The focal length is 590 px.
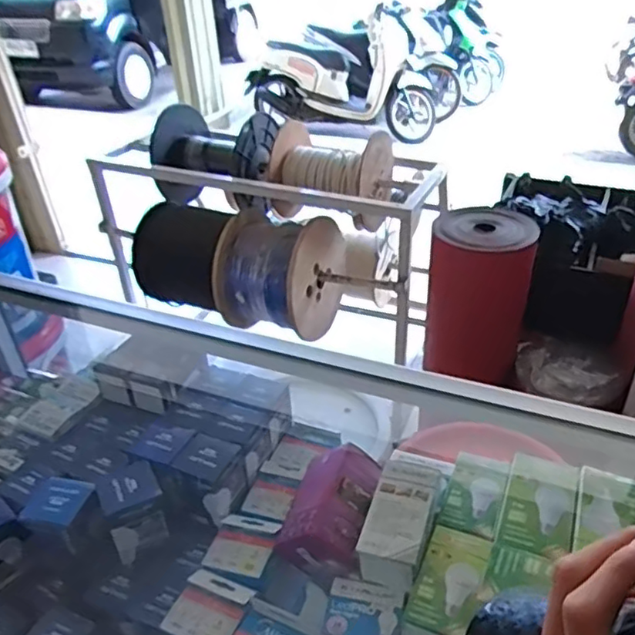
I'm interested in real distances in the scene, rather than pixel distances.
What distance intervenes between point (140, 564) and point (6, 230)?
0.88m

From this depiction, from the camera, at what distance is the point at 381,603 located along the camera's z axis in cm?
51.2

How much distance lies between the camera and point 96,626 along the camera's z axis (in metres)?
0.55

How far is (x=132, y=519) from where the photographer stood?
0.55m

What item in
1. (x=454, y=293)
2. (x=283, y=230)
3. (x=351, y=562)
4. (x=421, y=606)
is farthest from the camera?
(x=283, y=230)

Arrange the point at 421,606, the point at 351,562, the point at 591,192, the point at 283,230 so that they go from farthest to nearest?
the point at 591,192
the point at 283,230
the point at 351,562
the point at 421,606

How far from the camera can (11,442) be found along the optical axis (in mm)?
641

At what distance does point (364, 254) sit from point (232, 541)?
1.82 m

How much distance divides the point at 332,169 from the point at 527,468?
132.1cm

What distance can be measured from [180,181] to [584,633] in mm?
1857

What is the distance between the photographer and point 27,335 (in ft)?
4.36

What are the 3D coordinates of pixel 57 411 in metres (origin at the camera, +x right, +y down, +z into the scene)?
(-0.284, 0.105, 0.667)

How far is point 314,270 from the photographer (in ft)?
5.52

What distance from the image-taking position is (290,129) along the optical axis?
1842 millimetres

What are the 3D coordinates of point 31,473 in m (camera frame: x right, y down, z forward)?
(-0.286, 0.157, 0.606)

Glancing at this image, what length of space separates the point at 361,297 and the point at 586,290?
43.18 inches

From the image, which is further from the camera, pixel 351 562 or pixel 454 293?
pixel 454 293

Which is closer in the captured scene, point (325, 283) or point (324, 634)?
point (324, 634)

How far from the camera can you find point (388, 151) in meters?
1.74

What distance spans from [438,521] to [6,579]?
423mm

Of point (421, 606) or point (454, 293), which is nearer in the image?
point (421, 606)

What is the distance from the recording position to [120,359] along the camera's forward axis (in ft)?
2.33

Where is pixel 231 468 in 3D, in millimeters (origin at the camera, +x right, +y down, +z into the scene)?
(-85, 151, 587)
